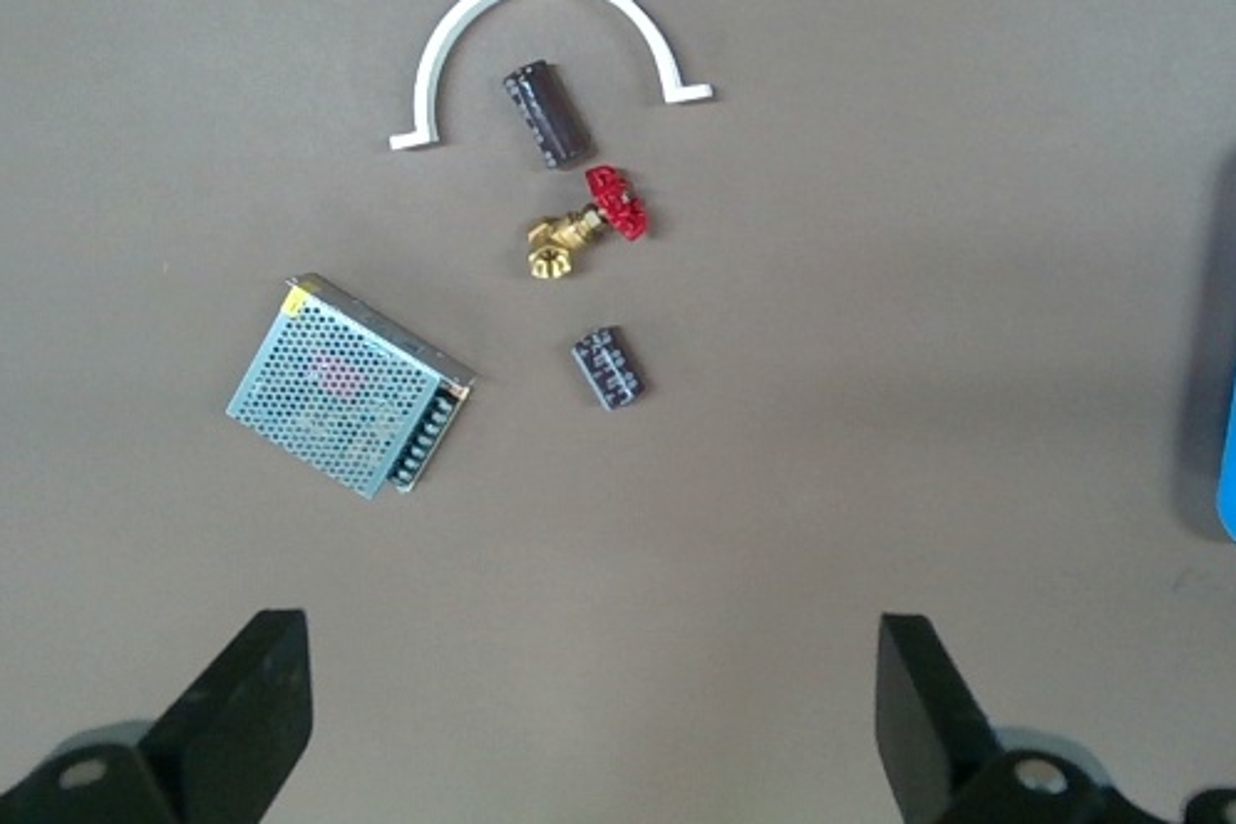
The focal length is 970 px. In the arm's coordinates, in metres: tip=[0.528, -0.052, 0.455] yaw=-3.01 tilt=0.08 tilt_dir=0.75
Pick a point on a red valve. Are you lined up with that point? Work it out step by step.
Red valve: pixel (614, 199)
Where the gripper would land: (681, 304)
Offset right in the picture ≈ -0.037 m
Offset up in the picture ≈ 0.069 m
Picture right, in the arm's axes = (cos(yaw), sin(yaw)) = (cos(-3.01), sin(-3.01)) = (-0.991, -0.131)
Picture up, in the arm's axes = (-sin(yaw), cos(yaw)) = (0.131, -0.991)
Move = offset right · picture right + offset up · picture up = -0.037 · (-0.991, -0.131) + 0.069 · (0.131, -0.991) = (0.046, -0.064) m
New position = tip + move = (0.528, -0.052) + (0.046, -0.064) = (0.574, -0.116) m
Length of the move = √(0.046² + (-0.064)²) = 0.079 m
Lined up (within 0.02 m)? 0.079 ≥ 0.02, so no
